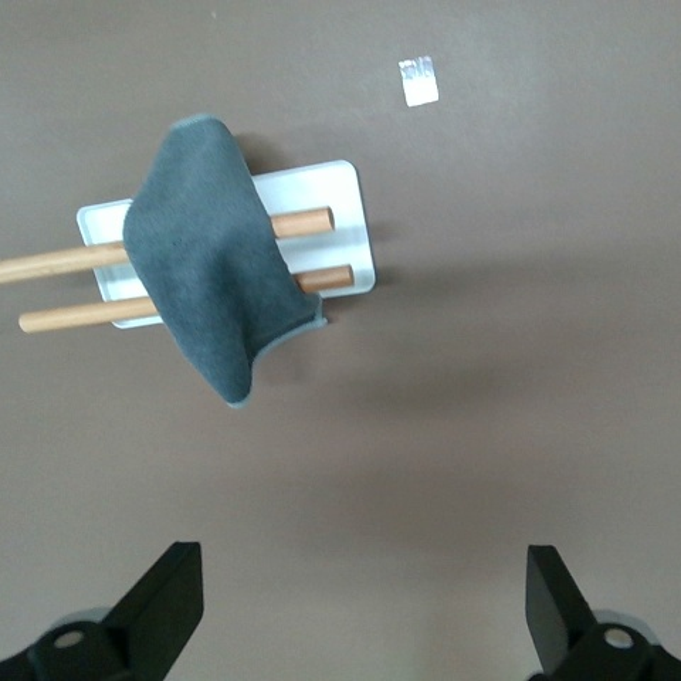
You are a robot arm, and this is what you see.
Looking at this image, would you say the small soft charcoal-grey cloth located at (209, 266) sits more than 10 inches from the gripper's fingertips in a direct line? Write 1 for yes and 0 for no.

0

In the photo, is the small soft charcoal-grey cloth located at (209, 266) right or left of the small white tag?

left

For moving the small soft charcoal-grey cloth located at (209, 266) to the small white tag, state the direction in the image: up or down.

up

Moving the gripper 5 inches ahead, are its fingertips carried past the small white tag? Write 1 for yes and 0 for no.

0

